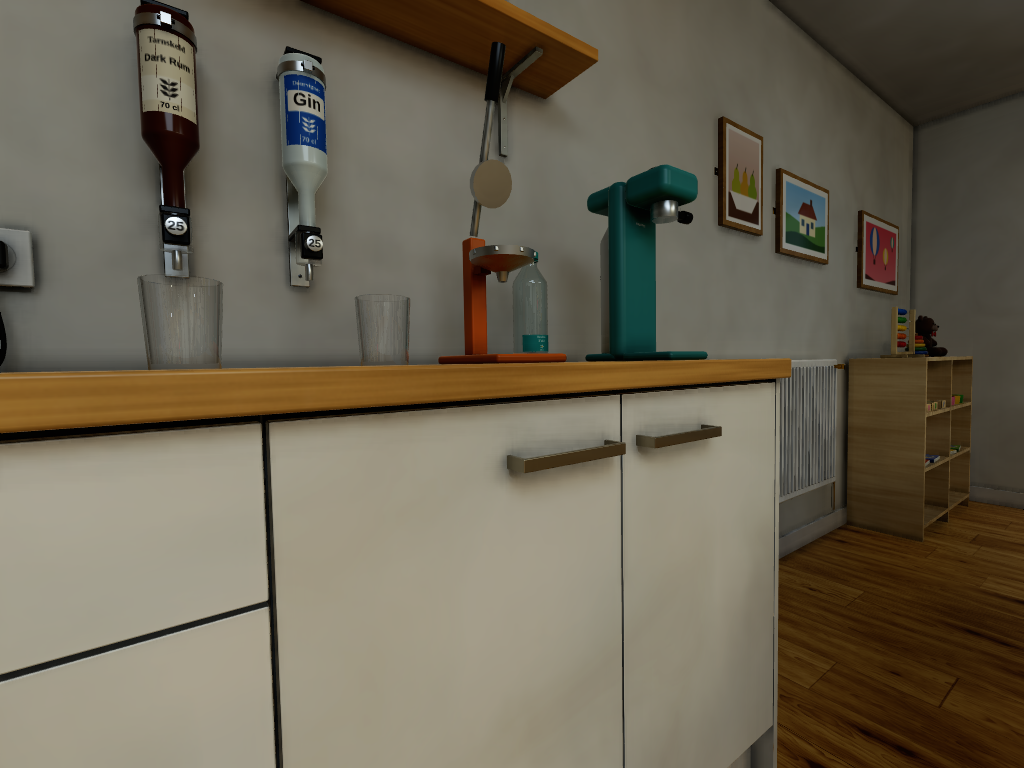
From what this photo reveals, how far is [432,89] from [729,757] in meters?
1.51

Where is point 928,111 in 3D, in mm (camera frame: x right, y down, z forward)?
(2565, -1678, 2907)

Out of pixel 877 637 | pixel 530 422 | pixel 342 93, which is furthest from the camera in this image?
pixel 877 637

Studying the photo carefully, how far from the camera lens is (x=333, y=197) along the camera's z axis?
0.98m

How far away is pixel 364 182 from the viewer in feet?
3.33

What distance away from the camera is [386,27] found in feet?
3.31

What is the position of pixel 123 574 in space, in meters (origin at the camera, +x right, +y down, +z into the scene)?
(-0.289, 0.142, 0.352)

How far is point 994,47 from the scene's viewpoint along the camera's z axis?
231.2 centimetres

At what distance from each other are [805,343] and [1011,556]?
4.230 ft

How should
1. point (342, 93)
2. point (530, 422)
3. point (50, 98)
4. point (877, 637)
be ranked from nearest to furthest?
point (530, 422), point (50, 98), point (342, 93), point (877, 637)

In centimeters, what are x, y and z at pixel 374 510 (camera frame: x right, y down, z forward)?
(-13.5, 12.4, 46.3)

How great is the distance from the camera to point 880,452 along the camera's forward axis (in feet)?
7.96

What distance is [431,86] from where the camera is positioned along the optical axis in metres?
1.10

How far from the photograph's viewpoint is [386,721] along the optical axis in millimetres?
476

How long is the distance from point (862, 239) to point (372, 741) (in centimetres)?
317.0

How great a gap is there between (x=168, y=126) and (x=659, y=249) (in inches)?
53.35

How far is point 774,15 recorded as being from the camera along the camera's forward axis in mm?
2012

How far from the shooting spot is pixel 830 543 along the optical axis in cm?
230.7

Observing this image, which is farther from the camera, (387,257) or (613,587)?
(387,257)

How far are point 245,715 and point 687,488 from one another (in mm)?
638

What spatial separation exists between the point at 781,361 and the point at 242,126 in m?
1.11

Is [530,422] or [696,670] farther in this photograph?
[696,670]

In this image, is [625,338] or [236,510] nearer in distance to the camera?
[236,510]
